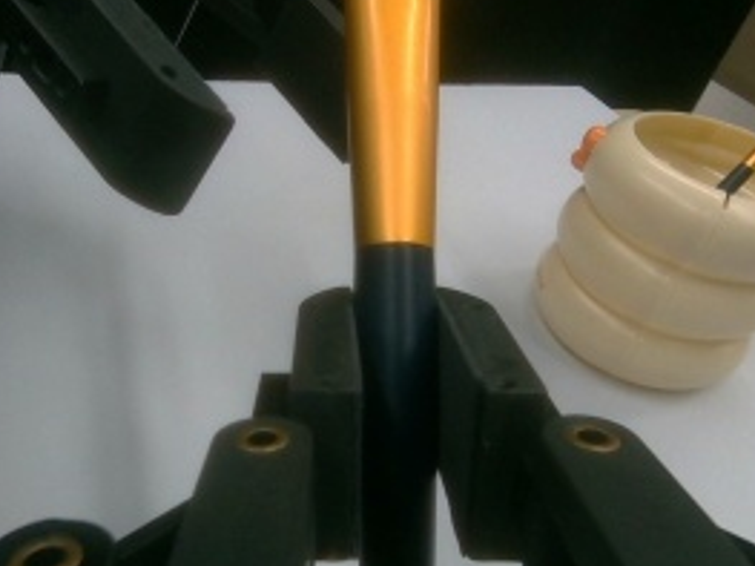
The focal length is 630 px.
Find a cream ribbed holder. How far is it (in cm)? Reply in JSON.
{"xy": [670, 268], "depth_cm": 24.9}
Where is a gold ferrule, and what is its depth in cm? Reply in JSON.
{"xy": [386, 76], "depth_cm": 8.8}
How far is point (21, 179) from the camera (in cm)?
33.9
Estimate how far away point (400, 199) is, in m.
0.09
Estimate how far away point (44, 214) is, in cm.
32.0
